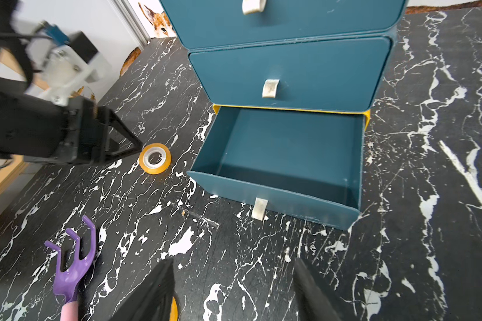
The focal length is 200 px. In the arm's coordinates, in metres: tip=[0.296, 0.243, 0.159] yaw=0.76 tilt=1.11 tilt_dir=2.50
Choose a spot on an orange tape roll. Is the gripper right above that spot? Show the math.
Orange tape roll: pixel (154, 169)
Spot straight below the gripper: (277, 290)
Offset right in the image ~ -0.190 m
Offset up in the image ~ 0.166 m
Image right, in the arm's axes = (cos(yaw), sin(yaw)) = (cos(0.76), sin(0.76)) = (0.725, 0.689)
Image up, in the arm's axes = (-sin(yaw), cos(yaw)) = (-0.689, 0.725)
Move = offset right * image right + offset up * image up = -0.190 * (0.725, 0.689) + 0.166 * (-0.689, 0.725) = (-0.252, -0.011) m
Target = tip + move = (0.296, 0.243) + (-0.252, -0.011) = (0.044, 0.232) m
Length of the move = sqrt((-0.252)**2 + (-0.011)**2) = 0.252 m
Lined up (within 0.02 m)? 0.252 >= 0.02, so no
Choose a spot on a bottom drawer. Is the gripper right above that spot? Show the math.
Bottom drawer: pixel (284, 157)
Spot straight below the gripper: (277, 290)
Offset right in the image ~ 0.029 m
Offset up in the image ~ 0.151 m
Image right, in the arm's axes = (cos(yaw), sin(yaw)) = (cos(0.76), sin(0.76)) = (0.725, 0.689)
Image up, in the arm's axes = (-sin(yaw), cos(yaw)) = (-0.689, 0.725)
Move = offset right * image right + offset up * image up = 0.029 * (0.725, 0.689) + 0.151 * (-0.689, 0.725) = (-0.083, 0.129) m
Target = tip + move = (0.296, 0.243) + (-0.083, 0.129) = (0.213, 0.372) m
Length of the move = sqrt((-0.083)**2 + 0.129**2) = 0.153 m
Lined up (within 0.02 m)? 0.153 >= 0.02, so no
